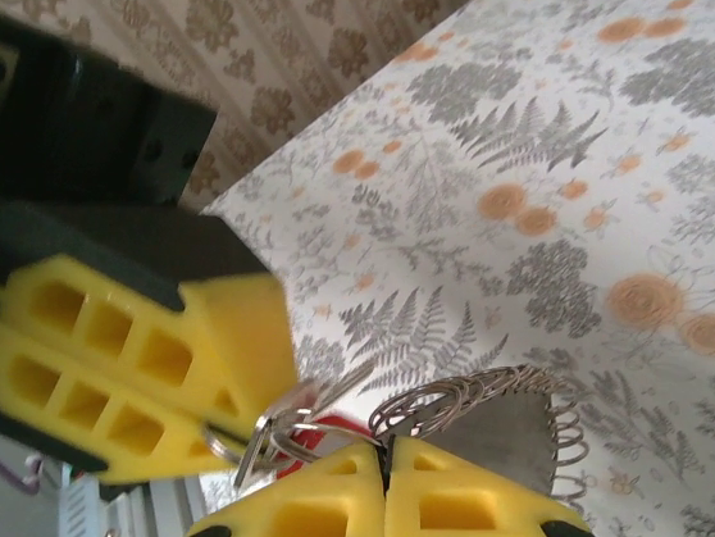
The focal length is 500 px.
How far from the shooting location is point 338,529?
0.072 m

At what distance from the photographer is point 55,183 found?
123 millimetres

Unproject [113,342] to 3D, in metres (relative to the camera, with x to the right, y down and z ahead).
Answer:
(-0.050, 0.015, 0.105)

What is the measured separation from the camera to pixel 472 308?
1.163ft

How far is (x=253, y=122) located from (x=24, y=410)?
675 mm

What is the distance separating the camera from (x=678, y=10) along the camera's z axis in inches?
17.98

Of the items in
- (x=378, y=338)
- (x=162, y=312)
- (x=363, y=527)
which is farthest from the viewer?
(x=378, y=338)

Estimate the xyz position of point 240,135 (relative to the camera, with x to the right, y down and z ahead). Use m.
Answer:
(-0.169, -0.193, 0.733)

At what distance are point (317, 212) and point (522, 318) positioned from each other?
10.72 inches

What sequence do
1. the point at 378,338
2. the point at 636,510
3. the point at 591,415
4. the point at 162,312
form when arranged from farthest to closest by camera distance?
the point at 378,338 → the point at 591,415 → the point at 636,510 → the point at 162,312

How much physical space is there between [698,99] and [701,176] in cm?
8.7

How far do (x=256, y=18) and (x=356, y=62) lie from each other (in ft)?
0.522

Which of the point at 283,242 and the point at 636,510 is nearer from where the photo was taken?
the point at 636,510

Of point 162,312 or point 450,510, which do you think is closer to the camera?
point 450,510

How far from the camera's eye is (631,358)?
27.7 cm

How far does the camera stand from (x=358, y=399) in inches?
13.89

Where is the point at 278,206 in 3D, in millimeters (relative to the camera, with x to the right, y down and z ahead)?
(-90, -71, 581)

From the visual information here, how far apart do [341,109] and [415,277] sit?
1.148 feet

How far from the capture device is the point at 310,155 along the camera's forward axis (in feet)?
2.044

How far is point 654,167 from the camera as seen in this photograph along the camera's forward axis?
0.355 m

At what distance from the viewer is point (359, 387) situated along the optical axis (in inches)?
14.10

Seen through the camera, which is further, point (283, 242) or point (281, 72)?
point (281, 72)

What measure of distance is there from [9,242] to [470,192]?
0.381m
